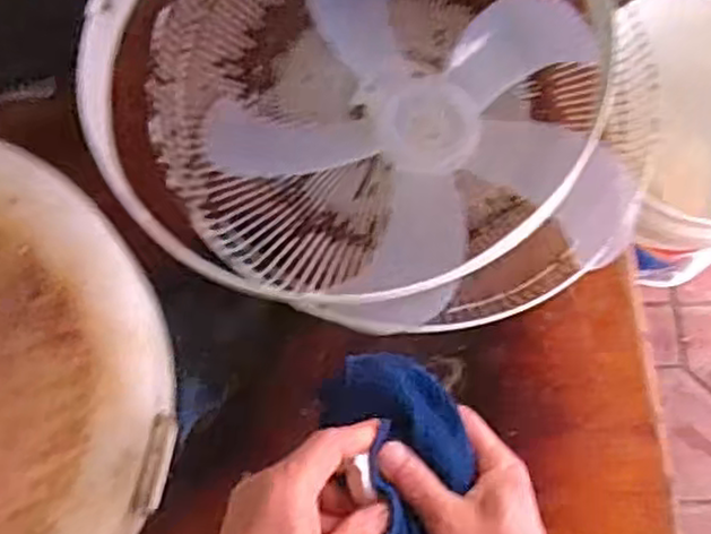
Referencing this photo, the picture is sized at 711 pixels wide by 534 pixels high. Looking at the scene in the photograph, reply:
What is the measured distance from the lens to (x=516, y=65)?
0.733m

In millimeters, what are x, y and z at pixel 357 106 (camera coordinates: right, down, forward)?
(3, -146, 741)

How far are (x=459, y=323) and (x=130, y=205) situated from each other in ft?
0.942

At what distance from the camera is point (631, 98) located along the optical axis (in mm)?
727

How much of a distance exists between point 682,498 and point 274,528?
3.053 ft

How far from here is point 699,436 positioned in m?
1.157

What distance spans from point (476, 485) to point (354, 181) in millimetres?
327

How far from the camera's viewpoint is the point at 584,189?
0.713 metres

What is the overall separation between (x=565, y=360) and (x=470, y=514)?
0.260m

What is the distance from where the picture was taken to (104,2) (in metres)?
0.725

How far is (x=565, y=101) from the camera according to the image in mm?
744

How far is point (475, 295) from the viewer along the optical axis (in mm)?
676

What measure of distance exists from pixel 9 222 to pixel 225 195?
6.92 inches

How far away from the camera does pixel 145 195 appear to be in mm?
678

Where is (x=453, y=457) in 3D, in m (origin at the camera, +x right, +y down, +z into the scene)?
(0.059, 0.113, 0.474)

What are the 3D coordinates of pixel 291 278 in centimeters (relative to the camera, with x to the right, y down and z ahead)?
(-5.3, 1.1, 67.4)

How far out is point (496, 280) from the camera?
67.9 centimetres

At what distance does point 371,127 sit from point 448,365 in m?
0.218
